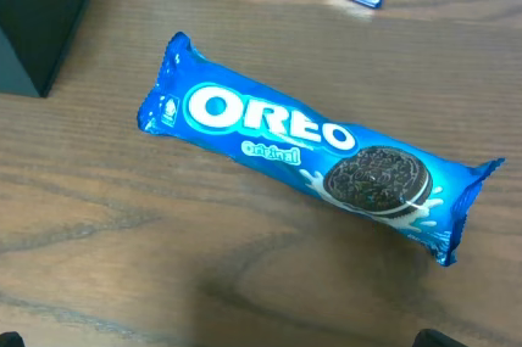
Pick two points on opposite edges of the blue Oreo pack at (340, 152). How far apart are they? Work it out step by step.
Real span: about 16.9 cm
Edge pixels: (160, 71), (467, 209)
Span in the image = sqrt((467 - 160)^2 + (209 - 71)^2) = 337 px
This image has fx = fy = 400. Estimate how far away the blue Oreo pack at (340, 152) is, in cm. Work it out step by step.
Distance = focal length * real span / span in the image = 400 * 16.9 / 337 = 20.1 cm
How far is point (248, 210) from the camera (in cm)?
22.3
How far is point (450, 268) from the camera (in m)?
0.21
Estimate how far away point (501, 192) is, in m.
0.23
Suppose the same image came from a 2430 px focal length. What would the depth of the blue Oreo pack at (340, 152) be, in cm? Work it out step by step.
Distance = focal length * real span / span in the image = 2430 * 16.9 / 337 = 121.9 cm
